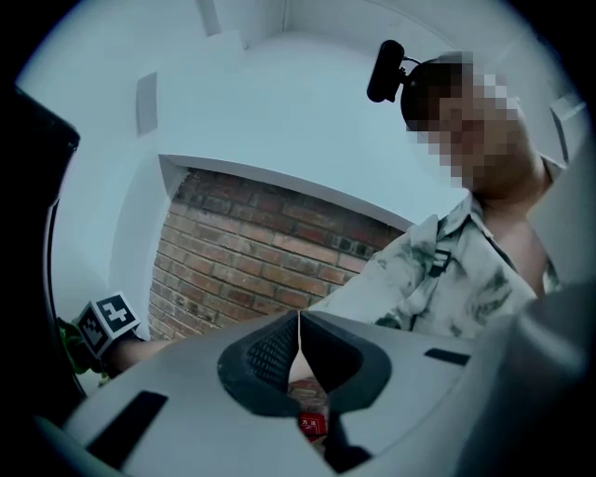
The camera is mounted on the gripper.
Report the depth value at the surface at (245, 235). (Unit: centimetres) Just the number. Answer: 48
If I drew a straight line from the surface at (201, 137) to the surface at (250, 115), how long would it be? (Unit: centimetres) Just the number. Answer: 18
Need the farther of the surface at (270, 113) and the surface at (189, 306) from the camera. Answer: surface at (189, 306)
